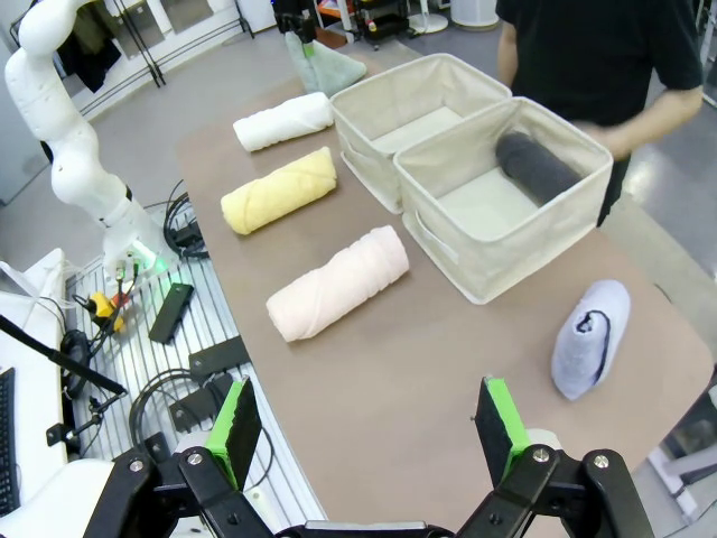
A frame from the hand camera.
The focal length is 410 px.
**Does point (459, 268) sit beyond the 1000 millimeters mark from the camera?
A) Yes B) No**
B

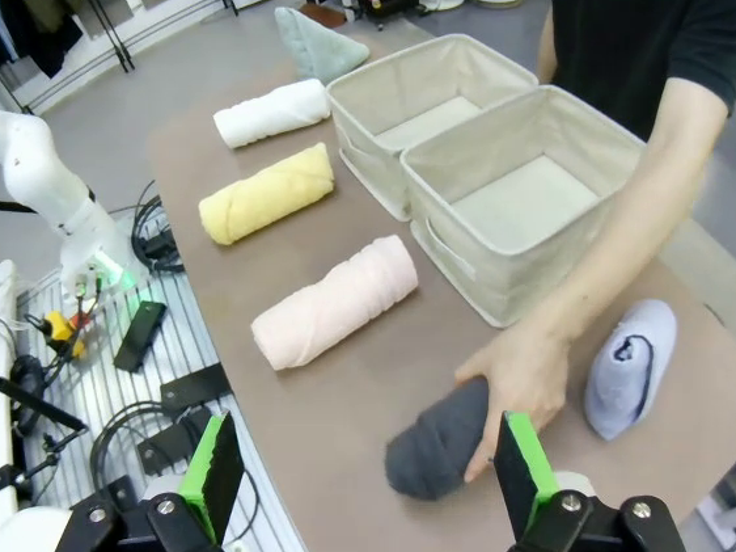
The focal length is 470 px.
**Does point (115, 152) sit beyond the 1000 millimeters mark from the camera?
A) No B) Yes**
B

